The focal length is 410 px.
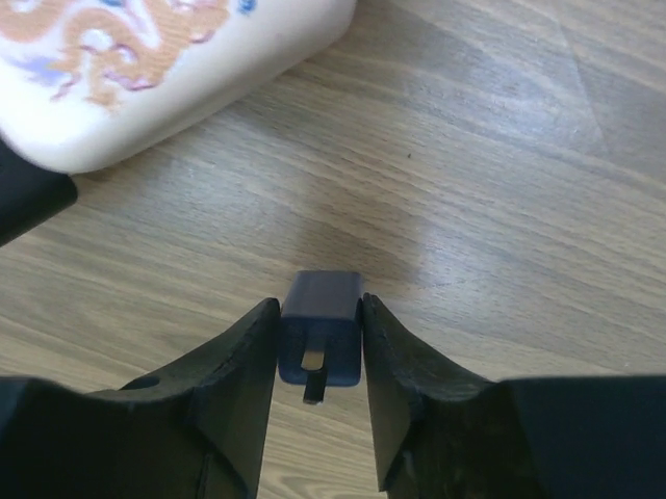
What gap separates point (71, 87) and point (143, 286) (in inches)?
5.11

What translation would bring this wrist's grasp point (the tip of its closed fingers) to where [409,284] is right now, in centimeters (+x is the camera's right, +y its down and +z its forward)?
(3.4, -0.7, 0.9)

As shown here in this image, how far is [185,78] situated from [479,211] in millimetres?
116

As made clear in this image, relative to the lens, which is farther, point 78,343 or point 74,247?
point 78,343

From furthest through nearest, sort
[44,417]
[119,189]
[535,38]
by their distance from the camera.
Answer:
[119,189], [535,38], [44,417]

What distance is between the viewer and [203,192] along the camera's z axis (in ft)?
0.49

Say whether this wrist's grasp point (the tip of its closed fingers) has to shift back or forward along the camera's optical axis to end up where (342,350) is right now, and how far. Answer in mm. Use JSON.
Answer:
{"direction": "back", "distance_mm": 20}

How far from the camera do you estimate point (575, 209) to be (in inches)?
5.57

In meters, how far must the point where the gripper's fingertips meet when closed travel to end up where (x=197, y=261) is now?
0.05

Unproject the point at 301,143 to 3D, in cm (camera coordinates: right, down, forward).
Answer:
(-1.1, -3.7, 14.0)

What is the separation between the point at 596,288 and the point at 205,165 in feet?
0.50

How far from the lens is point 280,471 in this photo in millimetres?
207

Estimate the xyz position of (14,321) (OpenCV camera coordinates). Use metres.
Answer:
(-0.143, 0.031, 0.181)

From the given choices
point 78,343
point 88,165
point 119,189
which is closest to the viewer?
point 88,165

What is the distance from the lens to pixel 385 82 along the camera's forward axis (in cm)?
13.0

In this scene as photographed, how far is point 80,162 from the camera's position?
0.06 meters

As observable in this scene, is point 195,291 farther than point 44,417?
Yes

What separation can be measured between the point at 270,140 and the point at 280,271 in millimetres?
50

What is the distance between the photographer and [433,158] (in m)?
0.14

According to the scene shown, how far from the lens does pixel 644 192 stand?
0.14m

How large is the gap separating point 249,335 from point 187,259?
6.9cm

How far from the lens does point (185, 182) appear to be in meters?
0.15

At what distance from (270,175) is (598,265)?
12.4 cm

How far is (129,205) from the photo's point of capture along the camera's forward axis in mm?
154

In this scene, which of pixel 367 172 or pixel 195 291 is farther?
pixel 195 291

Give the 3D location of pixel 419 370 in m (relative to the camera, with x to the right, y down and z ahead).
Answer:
(0.017, 0.024, 0.082)

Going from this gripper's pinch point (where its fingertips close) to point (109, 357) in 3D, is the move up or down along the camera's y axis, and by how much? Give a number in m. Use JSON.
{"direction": "down", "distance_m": 0.028}
